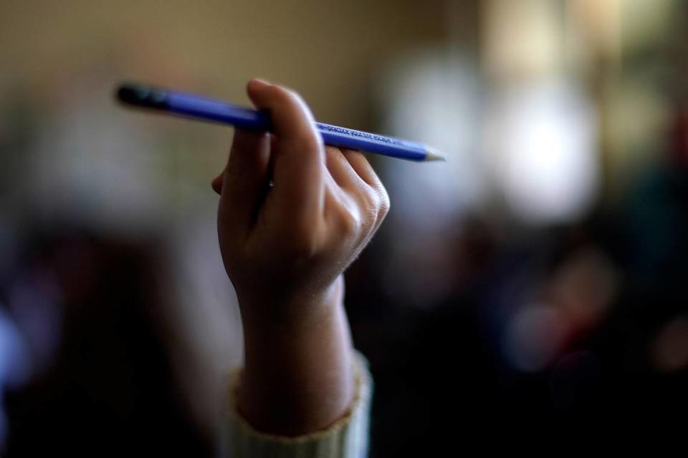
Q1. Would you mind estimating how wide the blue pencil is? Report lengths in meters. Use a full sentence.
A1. The breadth of the blue pencil is about 0.006 meters.

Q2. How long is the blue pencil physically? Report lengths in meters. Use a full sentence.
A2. The longest visible dimension of the blue pencil is 0.170 meters.

